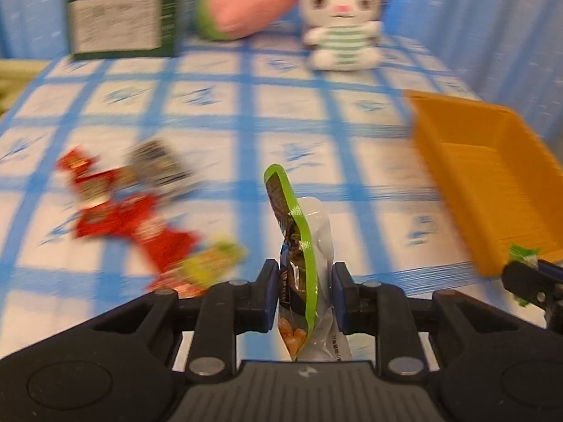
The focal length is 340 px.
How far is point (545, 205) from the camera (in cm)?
38.9
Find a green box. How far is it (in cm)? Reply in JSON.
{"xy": [132, 10], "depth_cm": 43.2}
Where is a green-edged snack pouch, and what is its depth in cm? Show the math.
Pixel: (306, 322)
Opposite edges: (280, 266), (333, 258)
Size in the image = sqrt((333 - 280)**2 + (266 - 258)**2) = 54 px
True size ~ 2.2 cm
Depth = focal length * true size / size in the image = 340 * 2.2 / 54 = 13.9 cm
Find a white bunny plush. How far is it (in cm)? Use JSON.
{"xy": [342, 8], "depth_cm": 48.8}
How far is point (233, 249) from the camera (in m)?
0.280
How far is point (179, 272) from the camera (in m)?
0.254
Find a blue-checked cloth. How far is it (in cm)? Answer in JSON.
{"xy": [241, 107], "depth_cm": 43.7}
